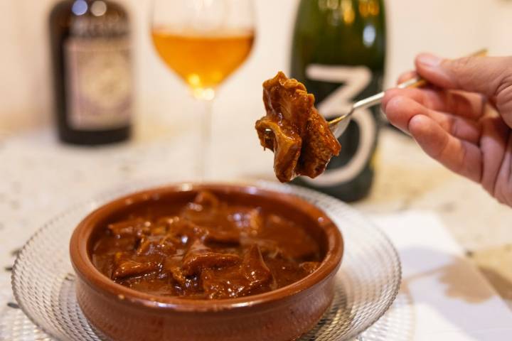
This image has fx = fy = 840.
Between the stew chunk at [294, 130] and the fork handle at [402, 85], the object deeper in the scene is the fork handle.
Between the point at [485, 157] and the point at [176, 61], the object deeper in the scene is the point at [176, 61].
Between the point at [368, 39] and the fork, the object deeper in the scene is the point at [368, 39].
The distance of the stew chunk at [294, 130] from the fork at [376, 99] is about 8 cm.
